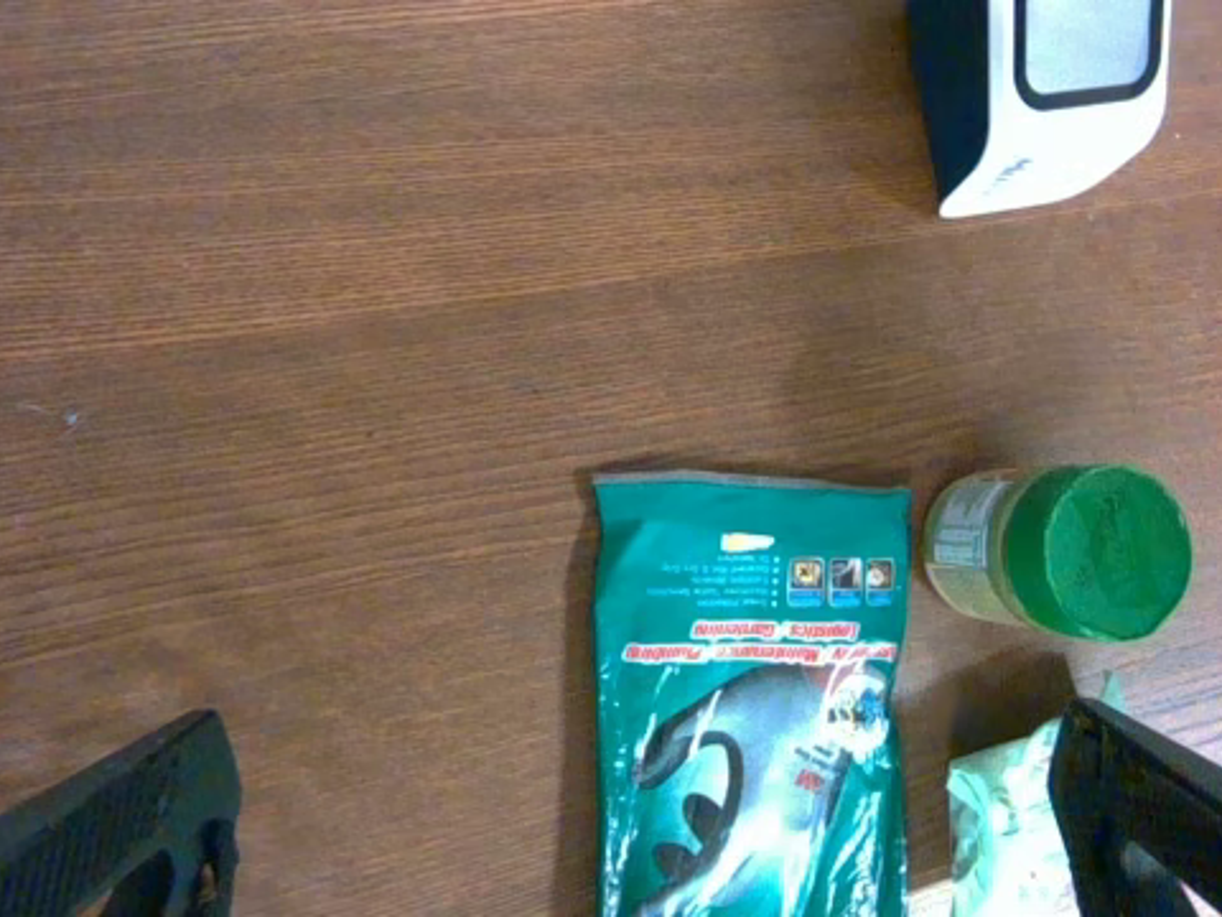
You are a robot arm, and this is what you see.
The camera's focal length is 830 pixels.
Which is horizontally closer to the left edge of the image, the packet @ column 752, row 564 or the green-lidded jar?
the packet

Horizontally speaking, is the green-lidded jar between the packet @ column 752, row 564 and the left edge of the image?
no

